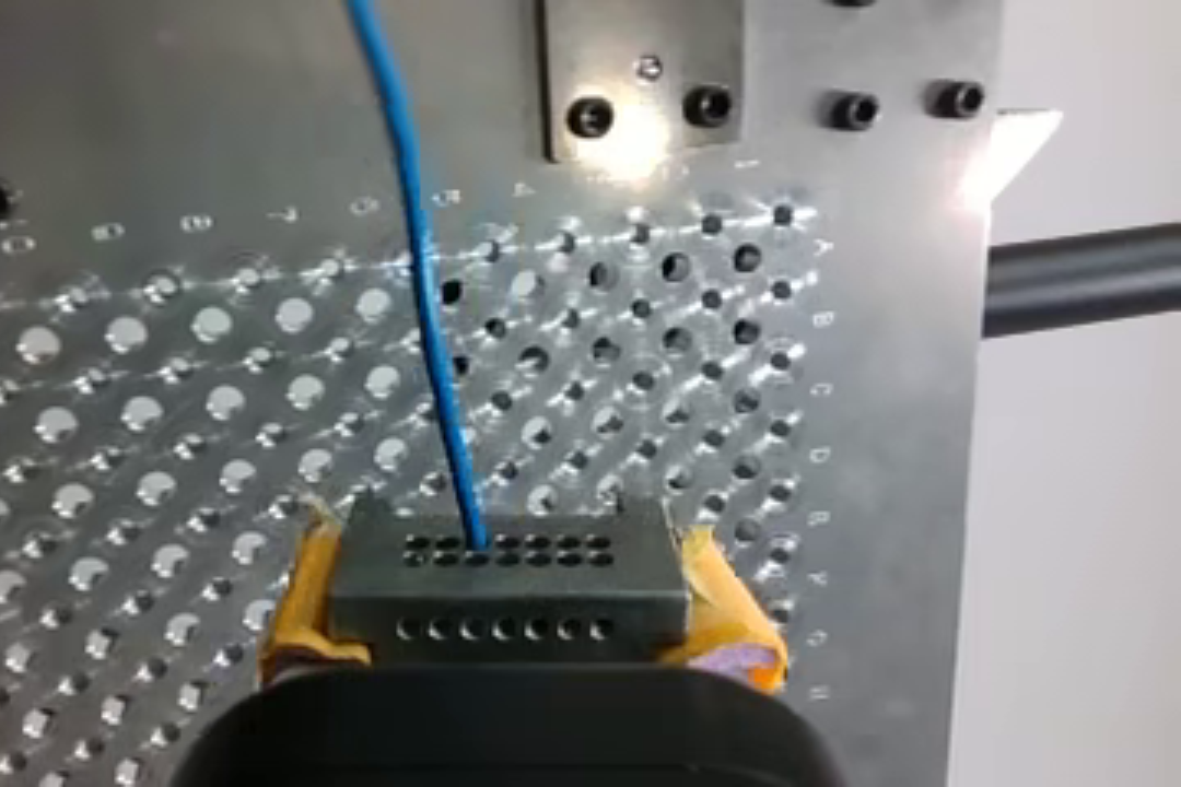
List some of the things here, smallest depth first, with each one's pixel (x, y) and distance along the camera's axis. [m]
1. metal bracket plate: [647, 57]; 0.241 m
2. black bolt: [592, 116]; 0.242 m
3. black bolt: [710, 106]; 0.245 m
4. black bolt: [861, 109]; 0.258 m
5. black bolt: [949, 100]; 0.261 m
6. black rod: [1097, 277]; 0.322 m

